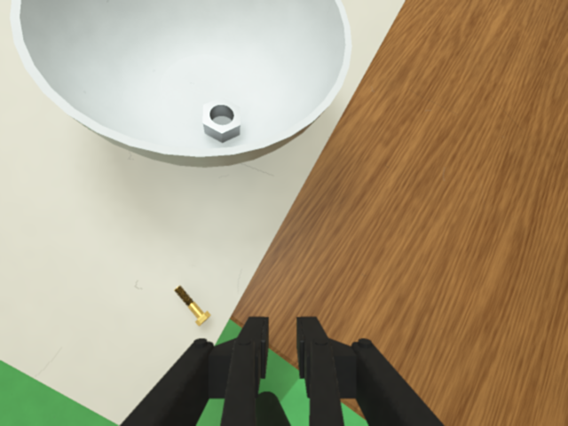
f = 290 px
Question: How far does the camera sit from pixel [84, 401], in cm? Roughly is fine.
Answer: Looks like 12 centimetres.

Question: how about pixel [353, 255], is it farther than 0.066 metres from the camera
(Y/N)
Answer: Y.

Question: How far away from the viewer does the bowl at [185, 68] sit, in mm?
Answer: The bowl at [185, 68] sits about 170 millimetres away.

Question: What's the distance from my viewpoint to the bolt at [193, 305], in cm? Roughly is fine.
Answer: Somewhere near 13 centimetres.

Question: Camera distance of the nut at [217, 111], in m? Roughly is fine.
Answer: Looks like 0.16 metres.

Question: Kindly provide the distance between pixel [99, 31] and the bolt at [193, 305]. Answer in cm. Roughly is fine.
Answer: That's roughly 14 centimetres.

